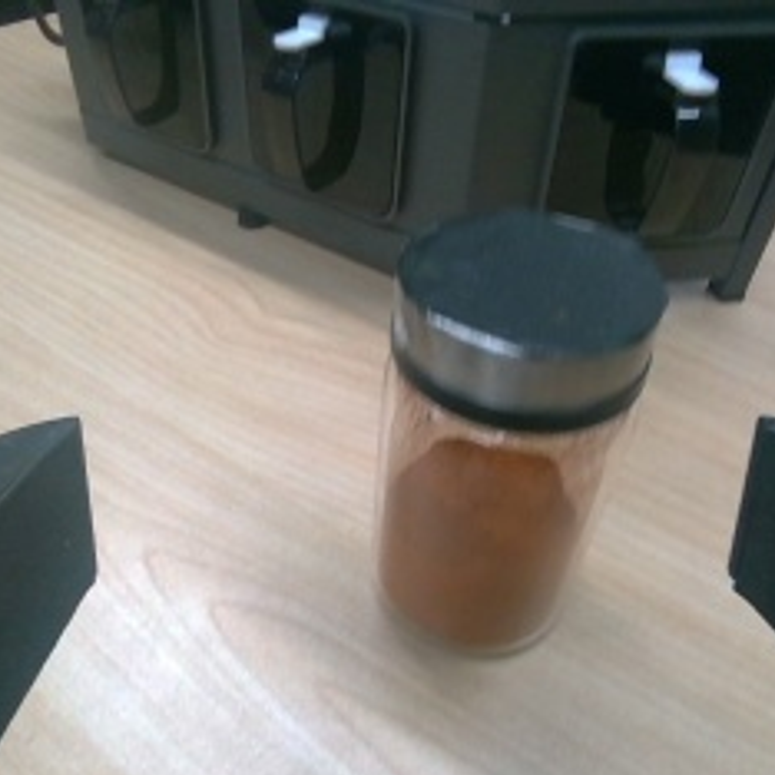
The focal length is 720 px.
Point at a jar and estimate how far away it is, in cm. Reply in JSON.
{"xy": [528, 289], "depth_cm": 14.1}
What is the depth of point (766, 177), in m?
0.280
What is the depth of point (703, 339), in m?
0.310
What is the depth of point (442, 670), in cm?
19.5
